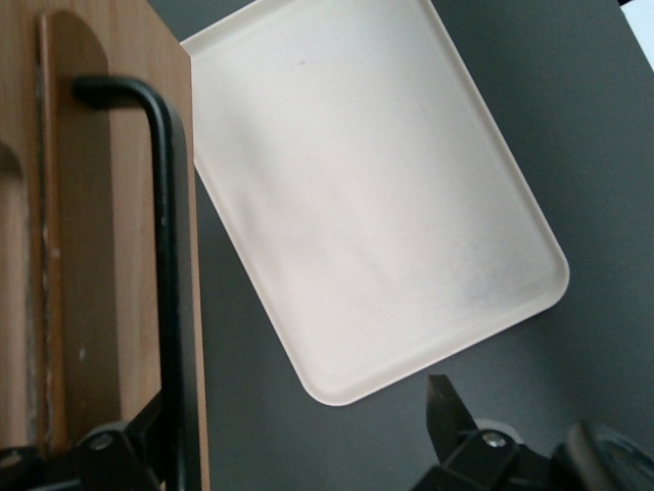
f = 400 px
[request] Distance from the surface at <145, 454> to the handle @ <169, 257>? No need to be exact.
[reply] 5 cm
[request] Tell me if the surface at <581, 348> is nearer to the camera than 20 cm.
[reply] No
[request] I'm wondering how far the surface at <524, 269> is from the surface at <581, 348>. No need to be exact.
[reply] 9 cm
